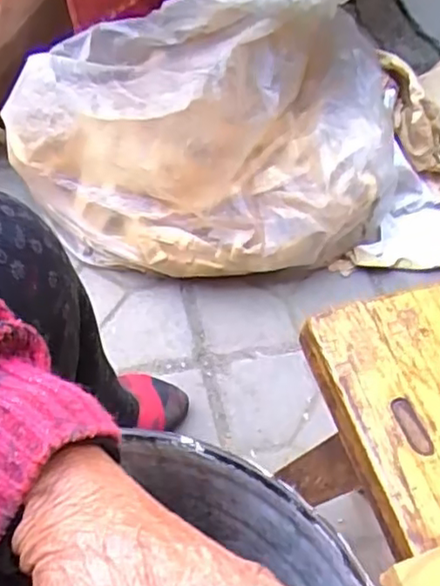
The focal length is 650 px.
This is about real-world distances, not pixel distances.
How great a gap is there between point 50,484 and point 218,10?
2.564 ft

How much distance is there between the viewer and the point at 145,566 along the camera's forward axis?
170 millimetres

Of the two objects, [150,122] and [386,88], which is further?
[386,88]

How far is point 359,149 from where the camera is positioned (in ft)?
2.927

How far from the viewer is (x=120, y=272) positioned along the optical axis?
872 mm

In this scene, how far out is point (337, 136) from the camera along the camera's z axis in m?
0.917

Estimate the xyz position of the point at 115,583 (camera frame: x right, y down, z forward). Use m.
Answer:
(-0.028, 0.078, 0.167)

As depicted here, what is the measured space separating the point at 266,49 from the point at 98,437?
75.2 centimetres

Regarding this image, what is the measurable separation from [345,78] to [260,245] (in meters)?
0.288

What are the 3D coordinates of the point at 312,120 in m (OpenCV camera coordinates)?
(0.128, -0.239, 0.929)

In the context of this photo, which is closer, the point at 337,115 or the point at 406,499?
the point at 406,499

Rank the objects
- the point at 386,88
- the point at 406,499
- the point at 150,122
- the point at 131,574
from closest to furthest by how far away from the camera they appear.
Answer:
the point at 131,574
the point at 406,499
the point at 150,122
the point at 386,88

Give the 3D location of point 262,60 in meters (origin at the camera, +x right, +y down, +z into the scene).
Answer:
(0.056, -0.310, 0.897)

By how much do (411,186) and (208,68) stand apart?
1.190ft

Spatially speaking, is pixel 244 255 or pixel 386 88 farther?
pixel 386 88

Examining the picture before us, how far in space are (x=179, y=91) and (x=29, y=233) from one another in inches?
19.11

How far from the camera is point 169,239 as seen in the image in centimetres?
82.9

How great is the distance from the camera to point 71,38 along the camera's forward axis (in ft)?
2.798

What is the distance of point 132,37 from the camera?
898 millimetres

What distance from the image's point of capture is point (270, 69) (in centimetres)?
89.7

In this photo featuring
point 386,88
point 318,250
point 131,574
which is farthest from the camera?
point 386,88

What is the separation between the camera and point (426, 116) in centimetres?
95.9

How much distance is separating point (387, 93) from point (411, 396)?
2.326ft
